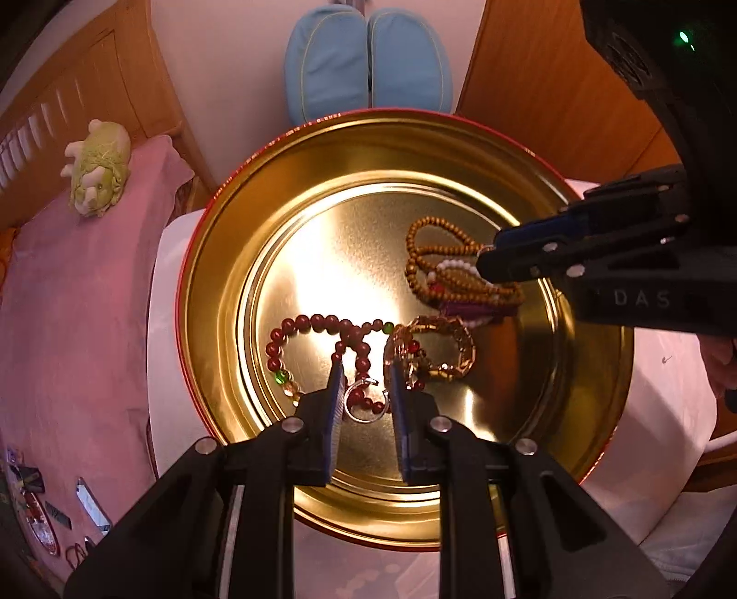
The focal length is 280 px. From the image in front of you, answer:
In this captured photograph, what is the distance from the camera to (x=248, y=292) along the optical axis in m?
0.192

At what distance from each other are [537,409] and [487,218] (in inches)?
6.69

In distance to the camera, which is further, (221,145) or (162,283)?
(221,145)

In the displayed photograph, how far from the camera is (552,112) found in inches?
20.43

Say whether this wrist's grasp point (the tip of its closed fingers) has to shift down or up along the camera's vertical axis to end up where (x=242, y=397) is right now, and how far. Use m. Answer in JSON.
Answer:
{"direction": "down", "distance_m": 0.024}

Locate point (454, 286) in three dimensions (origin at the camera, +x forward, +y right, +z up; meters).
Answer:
(0.203, 0.066, 0.012)

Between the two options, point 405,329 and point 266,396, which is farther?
point 405,329

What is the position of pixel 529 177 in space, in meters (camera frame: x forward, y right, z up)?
(0.181, 0.130, 0.099)

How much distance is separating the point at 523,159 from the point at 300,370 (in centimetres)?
22.7

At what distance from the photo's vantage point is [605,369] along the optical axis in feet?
0.440

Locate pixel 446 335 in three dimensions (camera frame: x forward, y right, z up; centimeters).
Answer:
(19.3, 5.7, -2.3)

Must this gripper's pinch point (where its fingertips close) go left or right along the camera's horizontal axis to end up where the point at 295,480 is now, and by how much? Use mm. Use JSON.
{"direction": "left", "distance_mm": 19}

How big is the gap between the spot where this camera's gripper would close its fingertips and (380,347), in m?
0.057

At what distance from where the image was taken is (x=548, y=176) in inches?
6.56

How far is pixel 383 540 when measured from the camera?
0.082 meters

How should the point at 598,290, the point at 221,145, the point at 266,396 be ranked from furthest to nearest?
the point at 221,145, the point at 266,396, the point at 598,290

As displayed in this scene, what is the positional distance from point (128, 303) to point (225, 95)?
775 millimetres

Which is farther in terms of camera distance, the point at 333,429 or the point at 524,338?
the point at 524,338

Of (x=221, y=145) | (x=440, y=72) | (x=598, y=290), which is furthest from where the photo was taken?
(x=221, y=145)

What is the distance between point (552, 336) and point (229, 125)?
3.794ft

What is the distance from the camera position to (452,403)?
17.6 cm

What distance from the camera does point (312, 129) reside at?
6.43 inches

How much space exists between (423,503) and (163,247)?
302 millimetres

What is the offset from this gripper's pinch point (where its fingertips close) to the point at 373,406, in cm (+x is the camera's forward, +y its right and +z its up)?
(4.0, 0.5, -3.1)

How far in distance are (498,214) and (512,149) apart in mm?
70

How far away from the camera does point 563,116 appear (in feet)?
1.604

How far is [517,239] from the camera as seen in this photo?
139 mm
